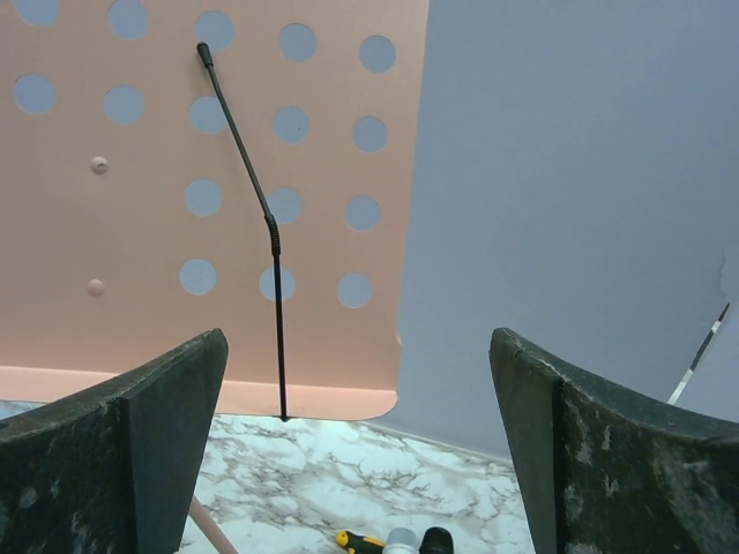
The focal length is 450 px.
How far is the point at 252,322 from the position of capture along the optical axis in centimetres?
25.0

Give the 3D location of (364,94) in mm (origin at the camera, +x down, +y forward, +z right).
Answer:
(-99, 239, -5)

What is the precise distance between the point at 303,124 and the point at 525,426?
0.188 m

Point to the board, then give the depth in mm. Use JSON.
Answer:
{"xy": [208, 196], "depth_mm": 239}

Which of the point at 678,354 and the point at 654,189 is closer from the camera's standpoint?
the point at 654,189

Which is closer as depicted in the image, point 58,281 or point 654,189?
point 58,281

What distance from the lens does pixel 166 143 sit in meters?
0.234

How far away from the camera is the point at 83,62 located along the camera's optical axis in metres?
0.226

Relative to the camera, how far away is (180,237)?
24.0 cm

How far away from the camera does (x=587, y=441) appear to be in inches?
3.17

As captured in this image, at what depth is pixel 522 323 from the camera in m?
0.694

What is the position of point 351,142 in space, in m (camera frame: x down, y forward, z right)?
(-0.074, 0.242, -0.011)

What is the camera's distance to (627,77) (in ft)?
1.722

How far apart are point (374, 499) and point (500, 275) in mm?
395

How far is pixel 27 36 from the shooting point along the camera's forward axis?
0.730 feet

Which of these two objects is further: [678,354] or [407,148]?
[678,354]

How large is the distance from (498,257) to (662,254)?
0.706 feet

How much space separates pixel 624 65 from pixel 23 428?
2.066 feet
